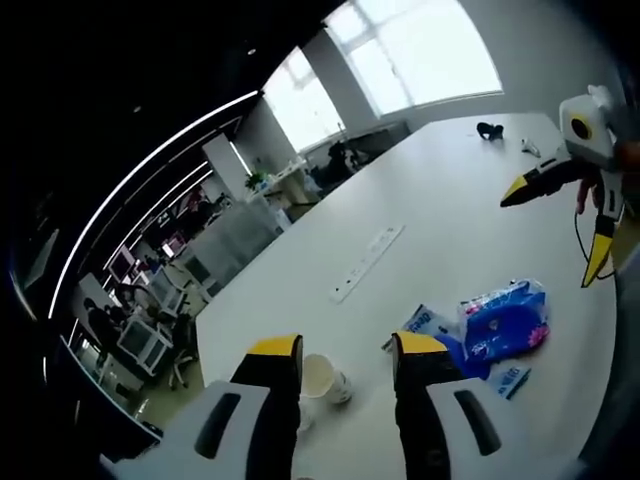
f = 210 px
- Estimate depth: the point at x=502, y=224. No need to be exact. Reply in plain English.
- From where the picture was taken, the point at x=502, y=224 is about 39 cm away.
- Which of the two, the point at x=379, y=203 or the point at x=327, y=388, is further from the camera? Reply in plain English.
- Comparing the point at x=379, y=203 with the point at x=327, y=388, the object at greater depth is the point at x=379, y=203.
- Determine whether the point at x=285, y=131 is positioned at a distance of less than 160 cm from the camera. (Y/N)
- N
